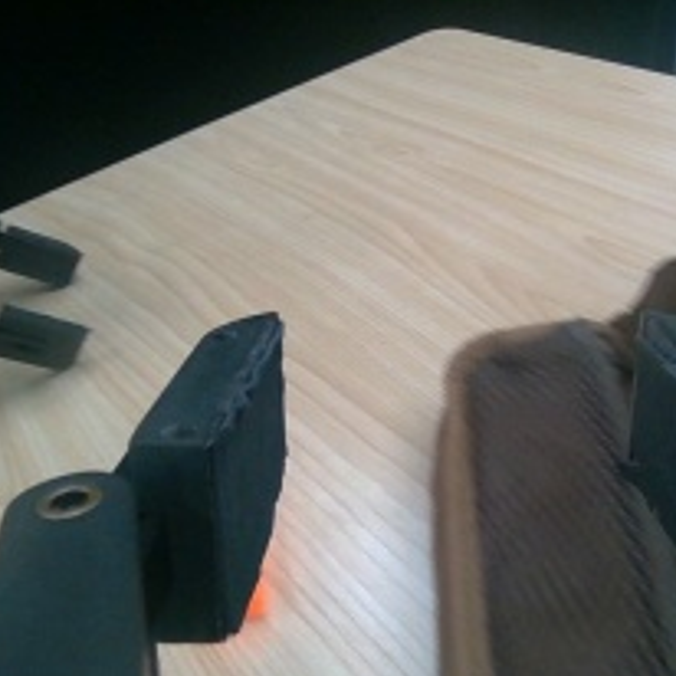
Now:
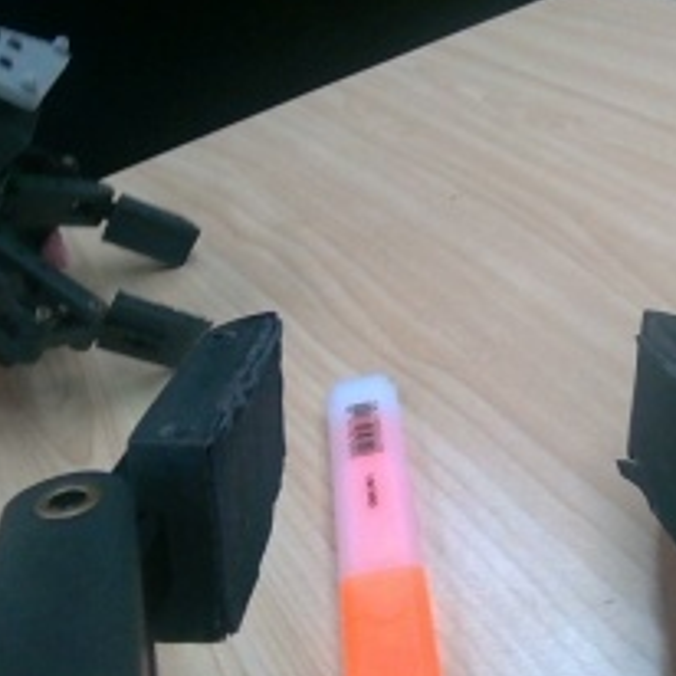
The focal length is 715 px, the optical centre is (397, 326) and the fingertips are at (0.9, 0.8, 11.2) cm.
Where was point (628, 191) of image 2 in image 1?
[450, 205]
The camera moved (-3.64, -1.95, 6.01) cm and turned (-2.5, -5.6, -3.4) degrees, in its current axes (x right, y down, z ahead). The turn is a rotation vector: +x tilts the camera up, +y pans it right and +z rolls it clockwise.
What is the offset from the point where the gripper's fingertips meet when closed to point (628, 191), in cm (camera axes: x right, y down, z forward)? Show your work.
Match in image 1: (450, 205)
Lens distortion: small
Corrected for the turn = (450, 205) rotated by (2.5, 5.6, 3.4) degrees = (530, 176)
Parallax in x = 530 − 628 = -98 px
Pixels from centre = 530 − 397 = 133 px
Depth = (focal length × move right − pixels from centre × move ahead) / parallax = (715 × (-3.64) − 133 × 6.01) / (-98) = (-2602.6 − 799.33) / (-98) = -3401.93 / (-98) = 34.7 cm
Right of the camera = (x − centre x) × depth / focal length = (628 − 397) × 34.7 / 715 = 11.2 cm
Down from the camera = (y − centre y) × depth / focal length = (191 − 326) × 34.7 / 715 = -6.6 cm
From the fingertips = (right, down, depth) − fingertips = (11.2, -6.6, 34.7) − (0.9, 0.8, 11.2) = (10.3, -7.4, 23.5) cm
Between the fingers? no
